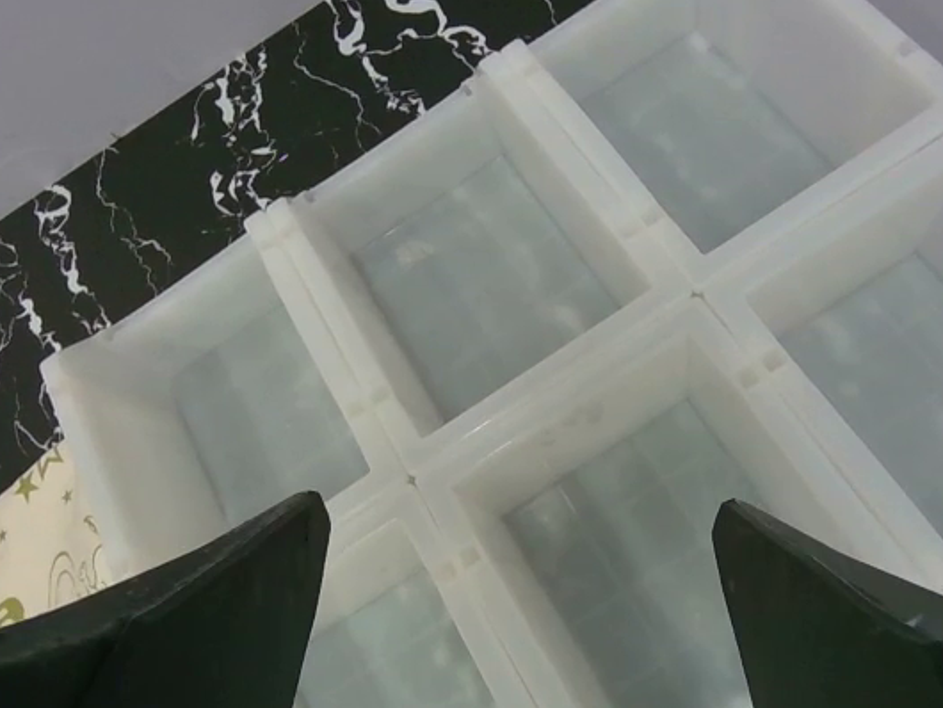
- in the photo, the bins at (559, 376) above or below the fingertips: above
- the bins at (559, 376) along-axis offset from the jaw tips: 9.2 cm
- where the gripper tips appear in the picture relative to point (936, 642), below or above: above
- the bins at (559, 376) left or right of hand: right
